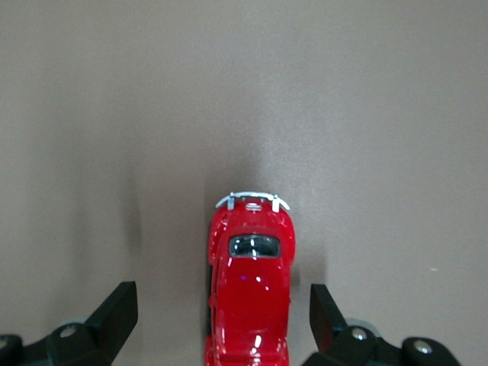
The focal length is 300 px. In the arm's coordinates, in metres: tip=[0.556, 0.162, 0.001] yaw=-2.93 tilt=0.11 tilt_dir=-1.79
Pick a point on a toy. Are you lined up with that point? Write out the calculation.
Toy: at (252, 236)
Going straight down, the gripper lands at: (226, 291)
Error right in the image ≈ 0.013 m
Error up in the image ≈ 0.036 m
Image right, in the arm's axes = (cos(yaw), sin(yaw)) = (cos(-2.93), sin(-2.93)) = (-0.978, -0.210)
Image up, in the arm's axes = (-sin(yaw), cos(yaw)) = (0.210, -0.978)
Move = error right × image right + error up × image up = 0.013 × (-0.978, -0.210) + 0.036 × (0.210, -0.978) = (-0.005, -0.038) m
Goal = tip + move = (0.556, 0.162) + (-0.005, -0.038) = (0.551, 0.124) m
Length of the move = √((-0.005)² + (-0.038)²) = 0.038 m
Lined up (within 0.02 m)? 0.038 ≥ 0.02, so no
